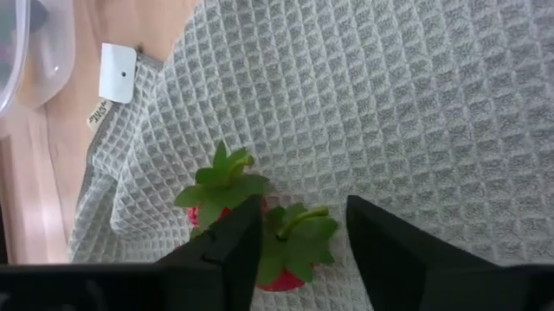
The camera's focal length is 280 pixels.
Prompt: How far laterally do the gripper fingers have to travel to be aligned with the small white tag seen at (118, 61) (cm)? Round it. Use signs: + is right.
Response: -11

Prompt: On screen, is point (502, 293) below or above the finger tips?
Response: below

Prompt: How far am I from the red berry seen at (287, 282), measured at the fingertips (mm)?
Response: 29

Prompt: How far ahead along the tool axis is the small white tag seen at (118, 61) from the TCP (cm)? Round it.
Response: 9

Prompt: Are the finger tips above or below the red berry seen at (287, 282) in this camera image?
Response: above

